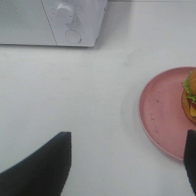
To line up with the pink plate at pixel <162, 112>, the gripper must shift right.
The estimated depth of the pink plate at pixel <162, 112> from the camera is 14.9 inches.
